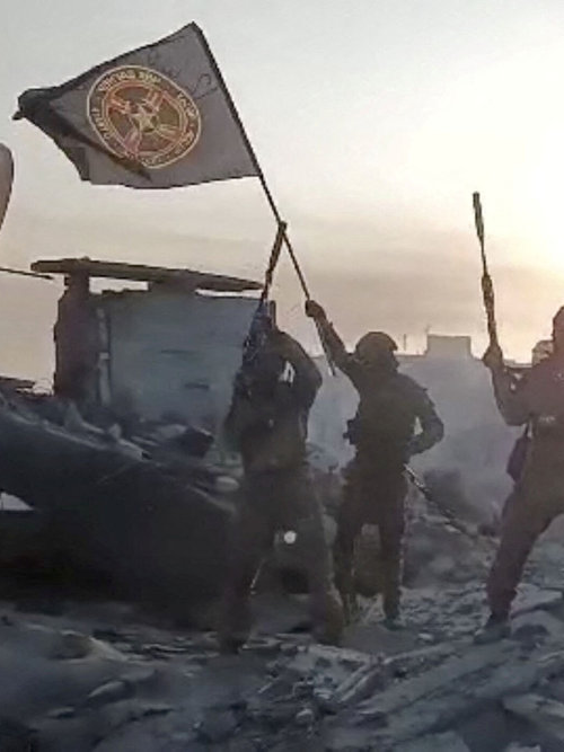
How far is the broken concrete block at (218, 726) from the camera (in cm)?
703.9
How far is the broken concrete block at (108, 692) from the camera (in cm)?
756.6
